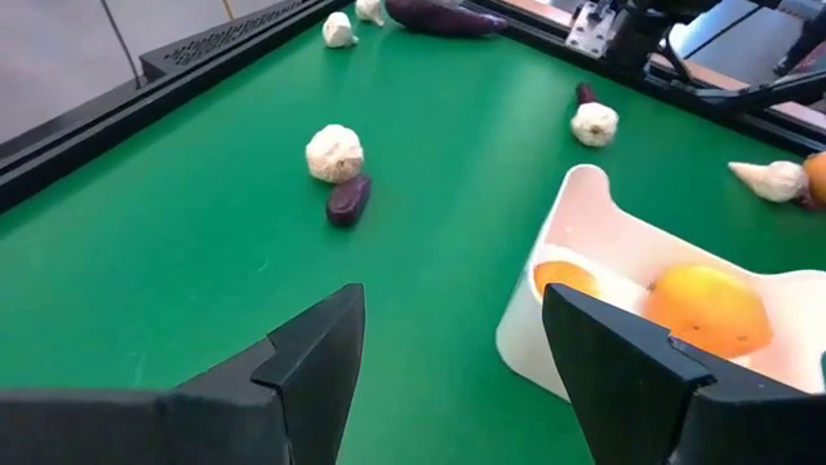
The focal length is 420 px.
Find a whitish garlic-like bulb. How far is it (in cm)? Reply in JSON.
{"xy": [595, 122], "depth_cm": 43.0}
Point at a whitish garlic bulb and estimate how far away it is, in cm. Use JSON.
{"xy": [333, 153], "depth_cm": 32.1}
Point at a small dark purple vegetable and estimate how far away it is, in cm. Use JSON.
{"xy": [351, 193], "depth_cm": 31.7}
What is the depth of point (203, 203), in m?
0.310
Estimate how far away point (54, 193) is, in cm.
29.1
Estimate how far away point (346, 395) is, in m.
0.089
